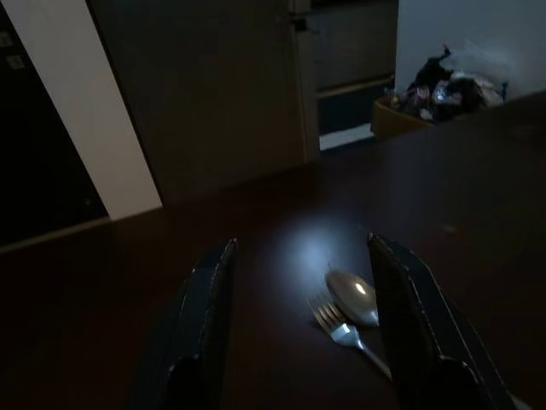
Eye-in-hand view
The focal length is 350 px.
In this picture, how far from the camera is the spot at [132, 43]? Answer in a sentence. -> I'd estimate 845 mm.
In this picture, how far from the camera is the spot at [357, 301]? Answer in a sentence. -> I'd estimate 314 mm.
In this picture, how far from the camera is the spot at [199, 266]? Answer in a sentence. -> I'd estimate 91 mm.
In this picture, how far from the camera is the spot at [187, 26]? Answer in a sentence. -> I'd estimate 858 mm.
